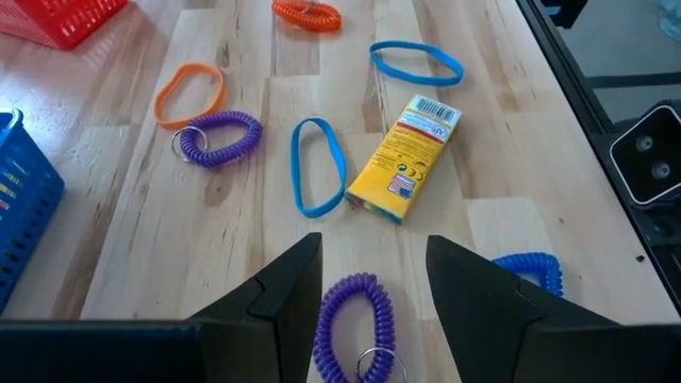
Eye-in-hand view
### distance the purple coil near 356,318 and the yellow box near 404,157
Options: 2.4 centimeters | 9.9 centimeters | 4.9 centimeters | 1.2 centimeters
9.9 centimeters

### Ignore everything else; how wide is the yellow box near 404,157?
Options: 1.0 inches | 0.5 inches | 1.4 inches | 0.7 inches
1.4 inches

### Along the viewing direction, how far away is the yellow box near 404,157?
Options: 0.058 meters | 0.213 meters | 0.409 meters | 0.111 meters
0.213 meters

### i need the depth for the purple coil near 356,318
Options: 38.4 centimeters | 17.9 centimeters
17.9 centimeters

